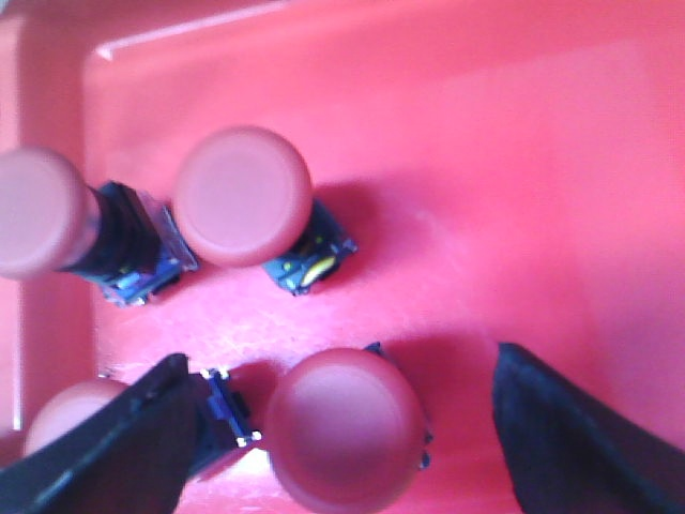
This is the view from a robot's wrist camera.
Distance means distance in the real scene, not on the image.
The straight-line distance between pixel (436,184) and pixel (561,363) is 8.1 cm.
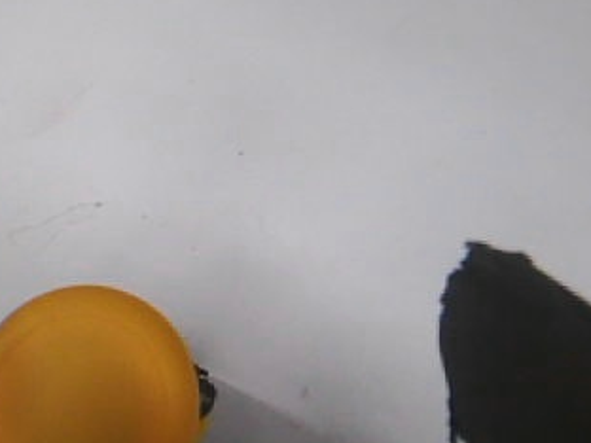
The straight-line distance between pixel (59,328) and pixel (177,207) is 8.6 cm.
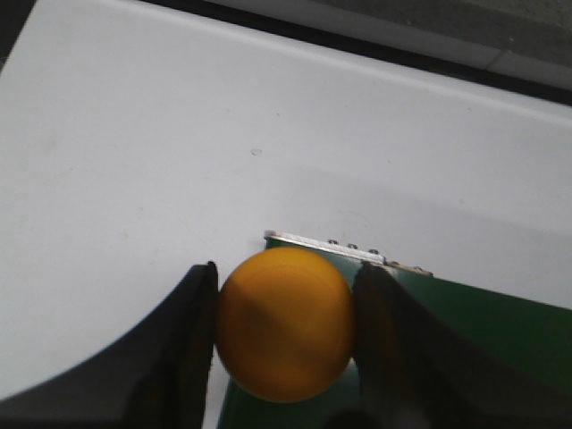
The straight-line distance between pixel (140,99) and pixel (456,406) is 36.7 cm.
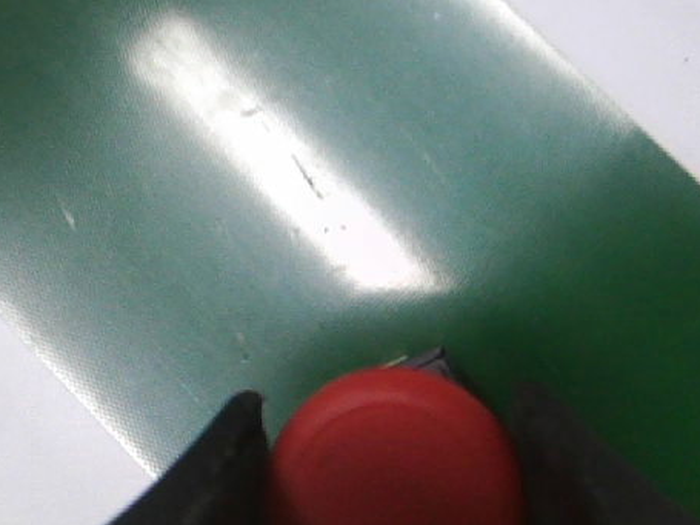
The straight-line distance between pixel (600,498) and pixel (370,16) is 14.9 cm.
